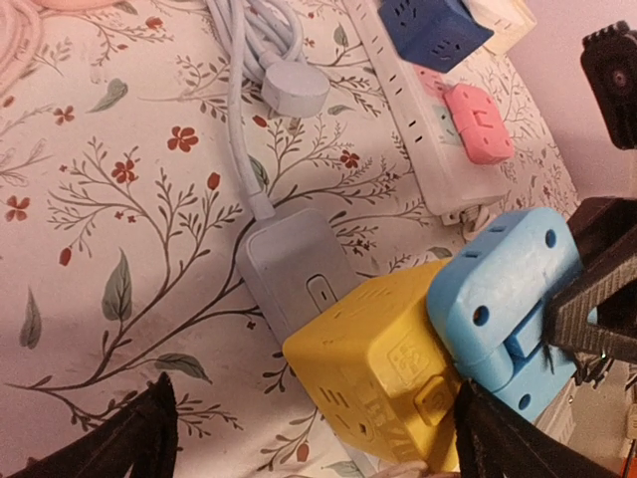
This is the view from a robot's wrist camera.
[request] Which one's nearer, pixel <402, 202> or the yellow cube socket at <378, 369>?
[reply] The yellow cube socket at <378, 369>
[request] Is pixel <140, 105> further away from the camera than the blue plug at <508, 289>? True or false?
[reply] True
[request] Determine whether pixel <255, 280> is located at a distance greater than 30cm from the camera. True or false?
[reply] False
